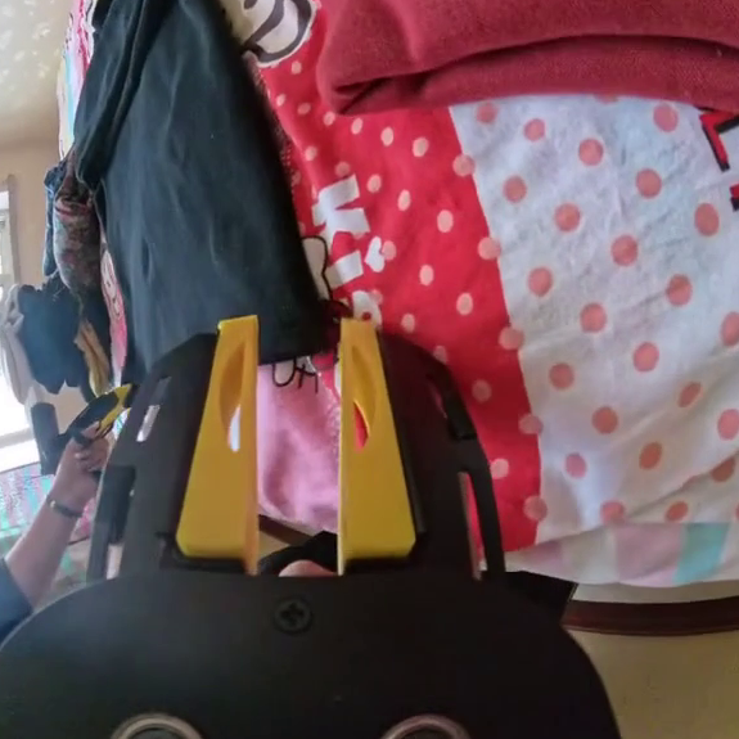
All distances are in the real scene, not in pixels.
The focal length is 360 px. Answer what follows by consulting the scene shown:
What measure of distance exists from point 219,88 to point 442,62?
0.644ft

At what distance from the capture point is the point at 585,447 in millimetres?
109

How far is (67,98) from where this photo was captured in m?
0.734

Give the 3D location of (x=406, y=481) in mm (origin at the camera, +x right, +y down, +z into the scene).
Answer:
(8, 24, 76)

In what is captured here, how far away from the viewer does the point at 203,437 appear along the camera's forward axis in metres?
0.075

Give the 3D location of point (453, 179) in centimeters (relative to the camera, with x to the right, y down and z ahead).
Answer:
(3.3, -6.8, 12.1)

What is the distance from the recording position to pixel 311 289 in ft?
0.598

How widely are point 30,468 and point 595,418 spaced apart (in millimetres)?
1755

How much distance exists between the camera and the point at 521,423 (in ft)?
0.407

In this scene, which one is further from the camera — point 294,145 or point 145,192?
point 145,192

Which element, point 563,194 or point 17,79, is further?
point 17,79

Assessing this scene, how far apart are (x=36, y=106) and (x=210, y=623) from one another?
2.127 metres

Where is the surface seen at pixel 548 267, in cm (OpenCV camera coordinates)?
(5.8, -3.1, 10.8)

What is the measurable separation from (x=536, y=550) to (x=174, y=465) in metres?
0.139

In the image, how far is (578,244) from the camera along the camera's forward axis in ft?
0.327

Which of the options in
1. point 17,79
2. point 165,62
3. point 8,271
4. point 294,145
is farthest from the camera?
point 8,271

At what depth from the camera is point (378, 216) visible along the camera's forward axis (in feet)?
0.484

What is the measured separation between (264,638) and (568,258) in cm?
12.1

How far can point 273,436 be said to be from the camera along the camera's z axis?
0.216m

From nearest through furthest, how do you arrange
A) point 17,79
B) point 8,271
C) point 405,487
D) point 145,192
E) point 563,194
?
1. point 405,487
2. point 563,194
3. point 145,192
4. point 17,79
5. point 8,271

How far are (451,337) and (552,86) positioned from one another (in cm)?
9.2

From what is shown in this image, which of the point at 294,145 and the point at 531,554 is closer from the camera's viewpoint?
the point at 531,554

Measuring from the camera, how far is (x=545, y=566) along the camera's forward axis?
13.2cm
